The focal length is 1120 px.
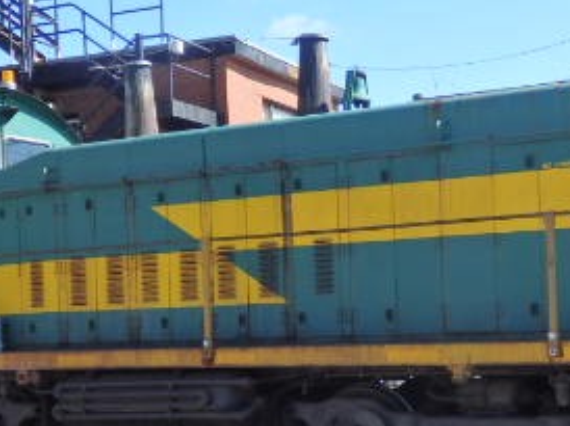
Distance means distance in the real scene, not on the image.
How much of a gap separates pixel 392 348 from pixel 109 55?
49.4 ft

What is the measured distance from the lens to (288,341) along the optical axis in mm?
8491

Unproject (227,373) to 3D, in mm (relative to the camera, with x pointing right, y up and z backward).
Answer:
(-434, -1217, -8483)

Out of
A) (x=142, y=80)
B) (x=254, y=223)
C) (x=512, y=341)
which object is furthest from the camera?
(x=142, y=80)

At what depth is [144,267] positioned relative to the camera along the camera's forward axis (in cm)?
916

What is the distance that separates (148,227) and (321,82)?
8.66 ft

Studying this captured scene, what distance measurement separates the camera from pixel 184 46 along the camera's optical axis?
70.8 feet

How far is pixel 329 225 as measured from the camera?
8.43m

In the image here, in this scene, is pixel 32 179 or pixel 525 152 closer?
pixel 525 152

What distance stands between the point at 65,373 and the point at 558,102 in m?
4.48

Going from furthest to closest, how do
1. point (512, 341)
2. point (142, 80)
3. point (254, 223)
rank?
point (142, 80) > point (254, 223) > point (512, 341)

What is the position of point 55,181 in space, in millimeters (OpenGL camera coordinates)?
(-1951, 261, -9633)

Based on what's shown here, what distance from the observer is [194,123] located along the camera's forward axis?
20736 mm

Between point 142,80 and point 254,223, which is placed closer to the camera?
point 254,223

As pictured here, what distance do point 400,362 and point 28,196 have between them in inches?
153

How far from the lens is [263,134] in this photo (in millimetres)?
8731

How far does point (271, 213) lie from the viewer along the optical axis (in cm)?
862

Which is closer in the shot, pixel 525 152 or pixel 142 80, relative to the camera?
pixel 525 152

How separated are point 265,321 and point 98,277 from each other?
1.61 m

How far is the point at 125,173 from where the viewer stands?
9.34m

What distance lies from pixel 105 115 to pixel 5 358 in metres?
12.6

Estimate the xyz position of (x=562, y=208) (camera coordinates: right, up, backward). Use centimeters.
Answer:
(189, 3, -761)

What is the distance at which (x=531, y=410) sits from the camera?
7.60 m
